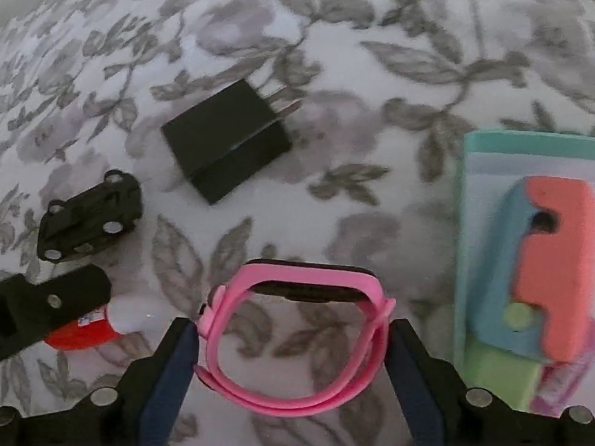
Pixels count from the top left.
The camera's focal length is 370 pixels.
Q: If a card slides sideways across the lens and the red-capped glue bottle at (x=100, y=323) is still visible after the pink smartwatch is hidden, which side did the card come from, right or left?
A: right
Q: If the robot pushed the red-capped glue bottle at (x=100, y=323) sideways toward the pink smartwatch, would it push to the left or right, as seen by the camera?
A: right
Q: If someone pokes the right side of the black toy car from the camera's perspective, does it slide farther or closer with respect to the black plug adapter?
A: farther
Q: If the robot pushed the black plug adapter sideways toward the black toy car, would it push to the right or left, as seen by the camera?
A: left
